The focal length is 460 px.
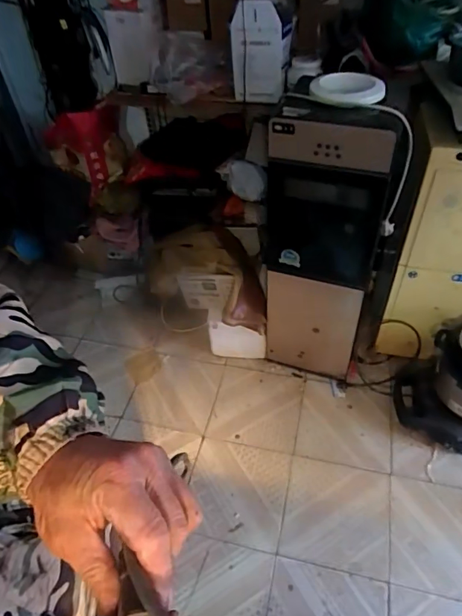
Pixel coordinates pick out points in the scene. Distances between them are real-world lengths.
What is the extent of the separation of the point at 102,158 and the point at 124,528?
1.676m

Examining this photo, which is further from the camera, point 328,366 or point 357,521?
point 328,366

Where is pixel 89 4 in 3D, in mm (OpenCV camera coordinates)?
(-441, -948, 1426)

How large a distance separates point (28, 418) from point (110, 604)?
12.6 centimetres

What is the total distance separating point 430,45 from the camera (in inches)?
45.75

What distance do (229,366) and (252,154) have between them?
29.53 inches

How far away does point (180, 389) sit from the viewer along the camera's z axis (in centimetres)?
162.6

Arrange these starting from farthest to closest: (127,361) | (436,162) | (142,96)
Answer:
(127,361) > (142,96) > (436,162)

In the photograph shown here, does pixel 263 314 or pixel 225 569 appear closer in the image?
pixel 225 569

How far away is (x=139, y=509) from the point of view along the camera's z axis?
0.267 meters

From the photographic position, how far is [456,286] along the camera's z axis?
1.320 metres

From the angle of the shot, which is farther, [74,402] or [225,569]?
[225,569]

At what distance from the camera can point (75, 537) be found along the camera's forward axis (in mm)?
279

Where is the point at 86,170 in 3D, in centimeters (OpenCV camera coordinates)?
(-55.7, -52.9, 176.1)

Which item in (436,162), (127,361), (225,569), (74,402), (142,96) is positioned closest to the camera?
(74,402)

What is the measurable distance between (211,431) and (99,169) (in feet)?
3.532

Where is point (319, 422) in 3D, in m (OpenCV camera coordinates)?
(0.286, 0.371, 1.477)

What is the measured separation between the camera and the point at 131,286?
1810mm

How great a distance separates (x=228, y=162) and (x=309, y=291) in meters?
0.573

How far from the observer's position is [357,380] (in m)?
1.558

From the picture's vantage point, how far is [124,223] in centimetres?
180.1

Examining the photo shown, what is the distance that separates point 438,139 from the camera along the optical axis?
1.036 metres
